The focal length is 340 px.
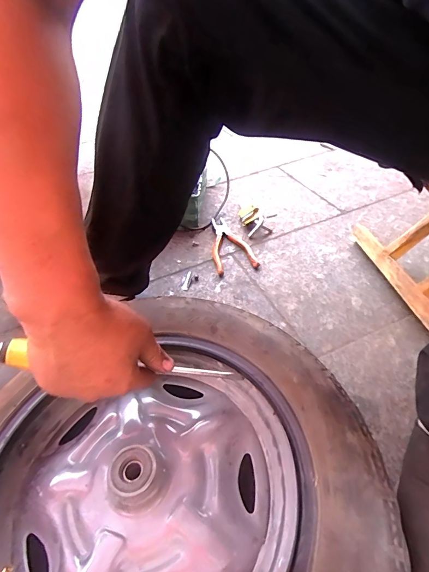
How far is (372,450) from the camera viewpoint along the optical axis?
335 mm

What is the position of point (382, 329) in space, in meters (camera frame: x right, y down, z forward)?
(0.273, 0.071, 0.554)

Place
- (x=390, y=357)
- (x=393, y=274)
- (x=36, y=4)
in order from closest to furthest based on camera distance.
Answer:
(x=36, y=4) → (x=390, y=357) → (x=393, y=274)

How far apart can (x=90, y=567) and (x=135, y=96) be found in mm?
493

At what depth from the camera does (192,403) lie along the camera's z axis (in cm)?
42.7

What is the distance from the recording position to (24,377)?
15.48 inches

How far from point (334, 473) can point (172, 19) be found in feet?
1.638

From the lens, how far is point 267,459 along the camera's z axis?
376 millimetres

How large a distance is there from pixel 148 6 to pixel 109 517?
542 millimetres

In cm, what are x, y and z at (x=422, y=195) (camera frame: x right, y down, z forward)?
(50.2, -21.8, 82.2)

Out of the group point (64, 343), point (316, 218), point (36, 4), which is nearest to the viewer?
point (36, 4)

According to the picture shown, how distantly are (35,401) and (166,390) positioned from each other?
0.507ft

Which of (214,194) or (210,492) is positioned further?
(214,194)

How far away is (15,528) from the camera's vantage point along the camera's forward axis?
1.159 ft

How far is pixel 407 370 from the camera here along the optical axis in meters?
0.497

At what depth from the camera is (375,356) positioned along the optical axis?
1.697 ft

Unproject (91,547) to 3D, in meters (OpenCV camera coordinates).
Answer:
(-0.116, 0.247, 0.321)

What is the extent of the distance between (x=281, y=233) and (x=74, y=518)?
2.059 feet

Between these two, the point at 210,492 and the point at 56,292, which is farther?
the point at 210,492

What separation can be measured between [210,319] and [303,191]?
590mm

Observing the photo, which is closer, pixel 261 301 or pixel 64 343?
pixel 64 343

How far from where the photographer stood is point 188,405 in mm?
422

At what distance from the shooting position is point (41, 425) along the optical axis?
1.383 feet
